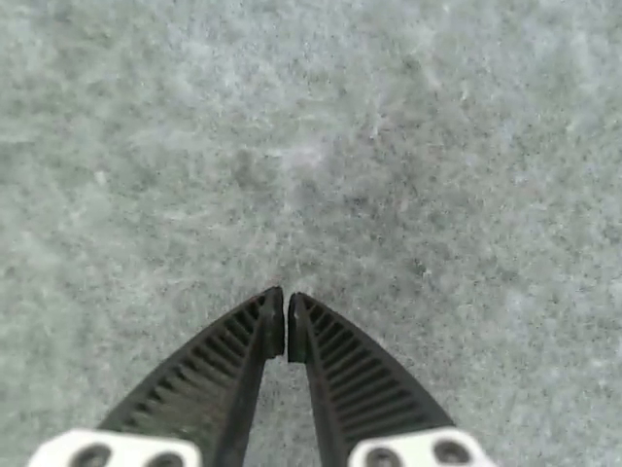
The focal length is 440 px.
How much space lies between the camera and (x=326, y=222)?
152 mm

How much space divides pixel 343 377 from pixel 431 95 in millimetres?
116

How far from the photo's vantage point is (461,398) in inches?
6.06

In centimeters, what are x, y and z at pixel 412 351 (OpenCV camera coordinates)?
(3.7, 4.2, 15.2)

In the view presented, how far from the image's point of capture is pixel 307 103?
156 millimetres

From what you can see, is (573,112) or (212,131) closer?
(212,131)

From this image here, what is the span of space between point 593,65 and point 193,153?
0.169 m

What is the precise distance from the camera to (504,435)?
6.13 inches

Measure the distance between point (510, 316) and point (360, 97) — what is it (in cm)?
9.7

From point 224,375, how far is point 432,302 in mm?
88

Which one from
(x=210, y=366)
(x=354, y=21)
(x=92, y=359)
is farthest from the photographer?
(x=354, y=21)

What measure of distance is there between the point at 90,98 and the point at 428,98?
0.117 m

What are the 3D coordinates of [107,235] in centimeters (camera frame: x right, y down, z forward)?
(-6.1, 0.2, 13.6)

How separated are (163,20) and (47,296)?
9.5 cm

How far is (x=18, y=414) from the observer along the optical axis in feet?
0.411

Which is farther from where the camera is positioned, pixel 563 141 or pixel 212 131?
pixel 563 141

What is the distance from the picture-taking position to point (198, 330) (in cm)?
13.8

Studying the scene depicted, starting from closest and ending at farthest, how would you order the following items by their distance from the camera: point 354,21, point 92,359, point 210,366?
point 210,366 → point 92,359 → point 354,21

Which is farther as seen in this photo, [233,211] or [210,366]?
[233,211]

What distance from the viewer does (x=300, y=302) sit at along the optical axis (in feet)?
0.406

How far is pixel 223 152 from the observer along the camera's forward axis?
146 mm

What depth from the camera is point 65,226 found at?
0.134 m

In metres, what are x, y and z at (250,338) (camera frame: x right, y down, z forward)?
(-0.013, 0.027, 0.108)
